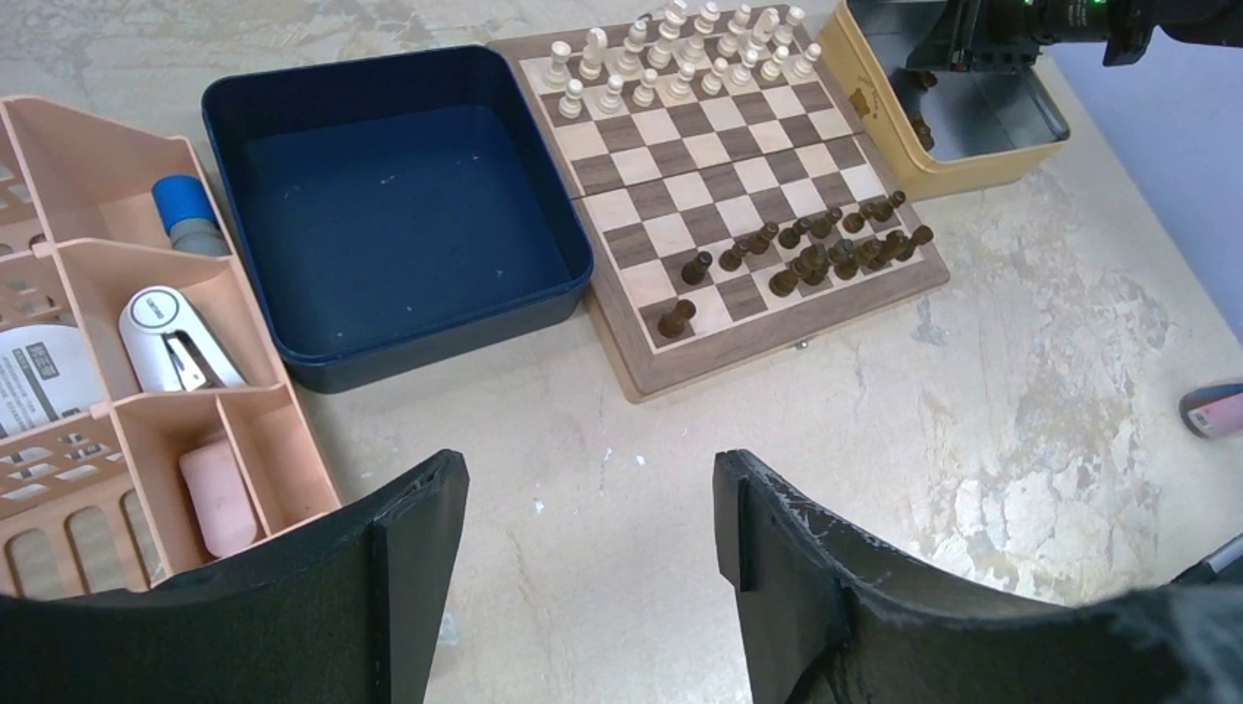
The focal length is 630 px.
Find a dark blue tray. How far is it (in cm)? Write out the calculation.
Position in the image: (417, 250)
Edge pixels: (356, 61), (449, 355)
Size in pixels = √((449 - 356)² + (355 - 61)²) = 308 px
Actual size ≈ 19.5 cm
Depth = focal length × actual size / size in pixels = 630 × 19.5 / 308 = 39.9 cm
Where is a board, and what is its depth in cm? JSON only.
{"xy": [688, 169], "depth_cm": 46.7}
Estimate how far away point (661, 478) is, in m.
0.41
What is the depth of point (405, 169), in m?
0.43
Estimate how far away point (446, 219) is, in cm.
42.7
